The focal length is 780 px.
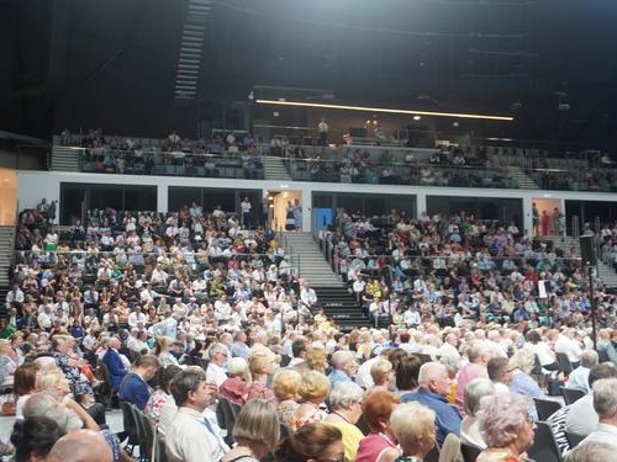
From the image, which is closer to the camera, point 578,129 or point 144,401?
point 144,401

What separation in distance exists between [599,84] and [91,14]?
2404 cm

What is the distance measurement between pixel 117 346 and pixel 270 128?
24.2 metres

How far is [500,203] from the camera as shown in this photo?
32.8m

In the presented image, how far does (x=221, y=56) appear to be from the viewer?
109ft

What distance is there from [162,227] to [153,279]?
440cm

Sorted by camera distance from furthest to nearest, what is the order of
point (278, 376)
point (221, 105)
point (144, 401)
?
1. point (221, 105)
2. point (144, 401)
3. point (278, 376)

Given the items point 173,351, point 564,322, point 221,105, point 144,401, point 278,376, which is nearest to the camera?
point 278,376

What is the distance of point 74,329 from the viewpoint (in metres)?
18.4

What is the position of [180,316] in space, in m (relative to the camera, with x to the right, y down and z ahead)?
(-3.23, 2.15, 19.64)

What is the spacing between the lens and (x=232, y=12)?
33.7 meters

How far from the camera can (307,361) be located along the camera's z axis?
832 cm

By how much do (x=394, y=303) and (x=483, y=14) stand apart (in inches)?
816

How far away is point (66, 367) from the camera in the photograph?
9390 mm

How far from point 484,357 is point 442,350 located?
2.91m

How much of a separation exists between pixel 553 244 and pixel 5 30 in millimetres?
21364

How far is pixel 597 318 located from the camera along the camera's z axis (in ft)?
78.0

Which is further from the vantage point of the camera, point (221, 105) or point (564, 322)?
point (221, 105)

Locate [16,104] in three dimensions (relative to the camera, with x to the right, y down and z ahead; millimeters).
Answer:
(-11325, -4937, 29857)

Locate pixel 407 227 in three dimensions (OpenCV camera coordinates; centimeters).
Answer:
(359, -13, 2859)

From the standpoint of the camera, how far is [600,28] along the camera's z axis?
37.3 metres

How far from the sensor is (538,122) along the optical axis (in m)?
39.2

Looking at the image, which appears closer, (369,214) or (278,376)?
(278,376)
